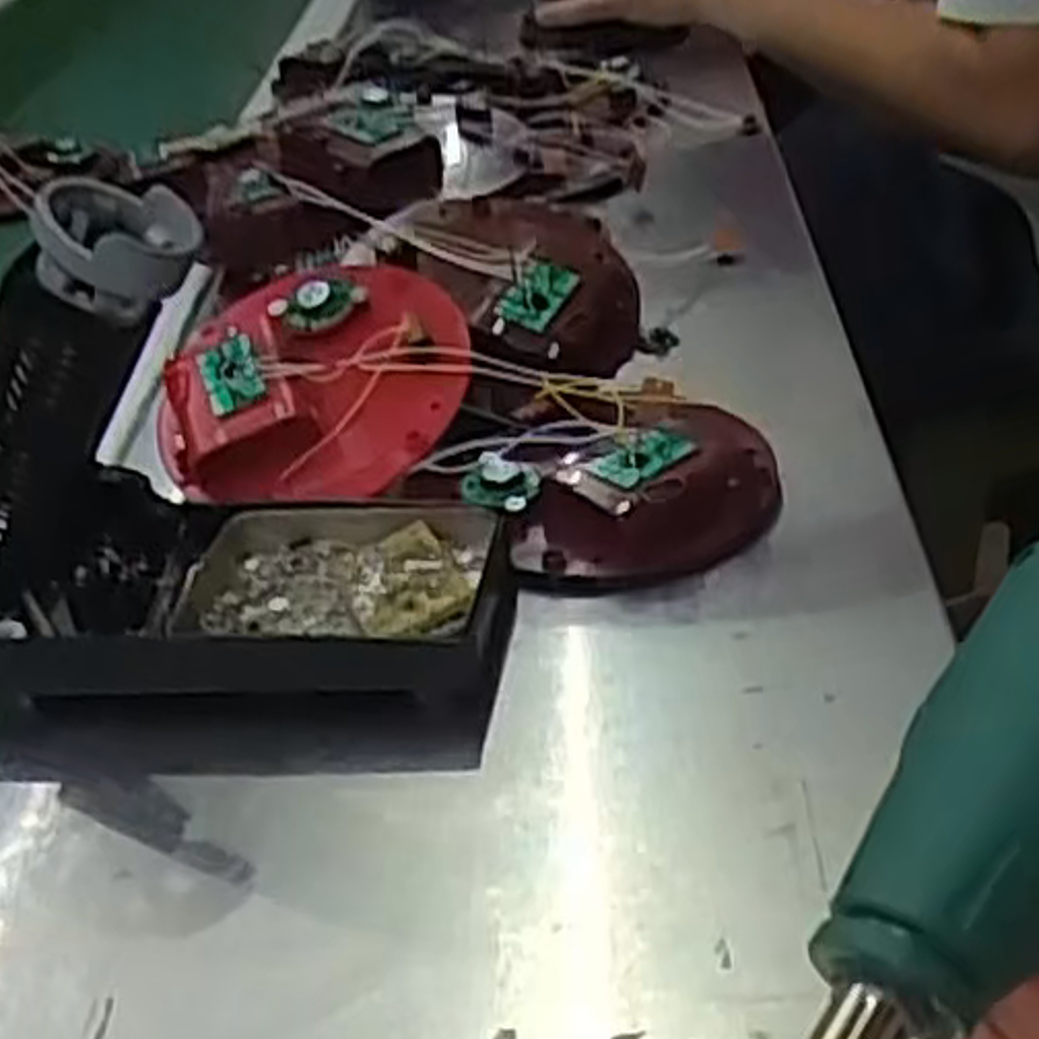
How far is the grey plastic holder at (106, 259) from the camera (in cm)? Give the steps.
Opposite edges: (31, 232), (204, 232)
Real size ≈ 4.5 cm
Apparent size = 204 − 31 = 173 px
Focal length ≈ 1350 px
Distance = focal length × real size / apparent size = 1350 × 4.5 / 173 = 35.1 cm
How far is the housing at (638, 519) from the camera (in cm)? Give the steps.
Opposite edges: (527, 586), (735, 415)
Real size ≈ 9.4 cm
Apparent size = √((735 − 527)² + (586 − 415)²) = 269 px
Distance = focal length × real size / apparent size = 1350 × 9.4 / 269 = 47.2 cm
